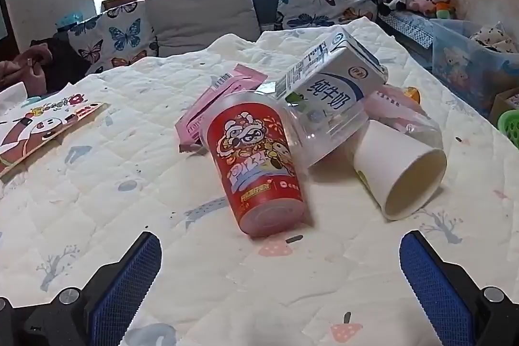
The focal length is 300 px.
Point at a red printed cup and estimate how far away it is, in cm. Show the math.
Location: (242, 129)
Endpoints: (228, 94), (283, 230)
Size in pixels = √((283 - 228)² + (230 - 94)²) = 147 px
Actual size ≈ 13.4 cm
Distance = focal length · actual size / size in pixels = 300 · 13.4 / 147 = 27.3 cm
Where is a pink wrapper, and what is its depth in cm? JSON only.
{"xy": [245, 79], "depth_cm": 35.0}
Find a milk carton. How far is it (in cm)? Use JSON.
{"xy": [338, 72], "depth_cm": 27.5}
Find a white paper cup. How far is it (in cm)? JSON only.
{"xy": [402, 172], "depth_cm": 21.5}
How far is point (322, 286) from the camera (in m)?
0.206
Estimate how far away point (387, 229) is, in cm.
24.1
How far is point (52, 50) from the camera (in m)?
1.355
